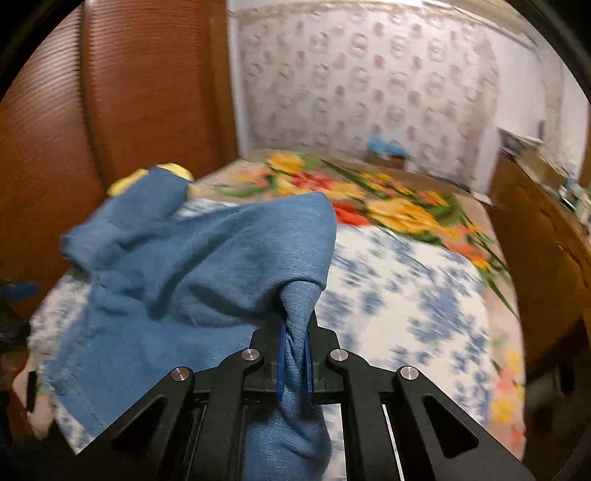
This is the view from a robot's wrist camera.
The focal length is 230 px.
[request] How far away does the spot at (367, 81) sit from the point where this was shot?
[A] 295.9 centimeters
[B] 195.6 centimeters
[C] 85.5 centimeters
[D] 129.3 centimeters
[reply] D
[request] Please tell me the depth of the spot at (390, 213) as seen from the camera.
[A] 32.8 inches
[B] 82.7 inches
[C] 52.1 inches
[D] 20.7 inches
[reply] A
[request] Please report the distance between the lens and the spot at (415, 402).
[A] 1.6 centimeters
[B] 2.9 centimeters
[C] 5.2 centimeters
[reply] C
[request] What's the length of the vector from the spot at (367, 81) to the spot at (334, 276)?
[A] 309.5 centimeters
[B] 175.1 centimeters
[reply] B
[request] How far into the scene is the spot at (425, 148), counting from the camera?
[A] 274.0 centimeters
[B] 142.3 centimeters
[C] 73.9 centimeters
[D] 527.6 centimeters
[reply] B
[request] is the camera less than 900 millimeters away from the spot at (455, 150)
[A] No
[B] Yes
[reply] A
